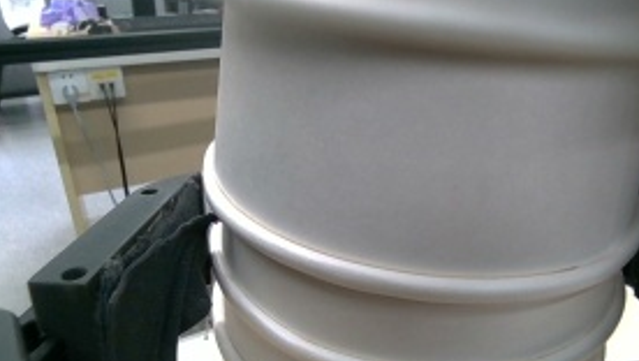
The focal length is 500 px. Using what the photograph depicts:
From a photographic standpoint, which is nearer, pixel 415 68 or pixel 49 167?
pixel 415 68

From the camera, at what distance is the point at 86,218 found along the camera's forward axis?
5.103 feet

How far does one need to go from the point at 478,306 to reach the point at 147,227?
0.051 m

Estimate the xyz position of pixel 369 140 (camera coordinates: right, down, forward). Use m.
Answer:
(0.005, -0.004, 0.053)

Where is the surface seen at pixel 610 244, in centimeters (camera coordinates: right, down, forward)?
(3.8, 0.8, 6.2)

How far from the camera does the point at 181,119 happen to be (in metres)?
1.527

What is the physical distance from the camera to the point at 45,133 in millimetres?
3046

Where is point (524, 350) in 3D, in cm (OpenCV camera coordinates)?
(2.6, 2.2, 6.2)

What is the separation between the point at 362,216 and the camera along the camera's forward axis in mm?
56

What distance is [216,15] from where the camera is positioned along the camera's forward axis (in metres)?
1.718

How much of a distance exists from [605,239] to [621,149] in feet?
0.040

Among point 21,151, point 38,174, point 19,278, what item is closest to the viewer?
point 19,278

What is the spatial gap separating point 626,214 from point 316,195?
0.042 m

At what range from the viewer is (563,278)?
2.27 inches

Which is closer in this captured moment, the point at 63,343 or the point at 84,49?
the point at 63,343

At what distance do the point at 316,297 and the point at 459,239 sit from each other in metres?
0.019

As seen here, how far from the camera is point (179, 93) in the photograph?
1.499 m

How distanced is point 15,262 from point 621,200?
6.714ft

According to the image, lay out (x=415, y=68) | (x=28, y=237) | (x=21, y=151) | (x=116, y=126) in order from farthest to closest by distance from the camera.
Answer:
(x=21, y=151) > (x=28, y=237) > (x=116, y=126) > (x=415, y=68)

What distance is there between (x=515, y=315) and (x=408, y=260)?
16 millimetres

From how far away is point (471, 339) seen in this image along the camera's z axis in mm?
59

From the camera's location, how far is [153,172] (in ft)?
5.068

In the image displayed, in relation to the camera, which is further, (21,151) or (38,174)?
(21,151)
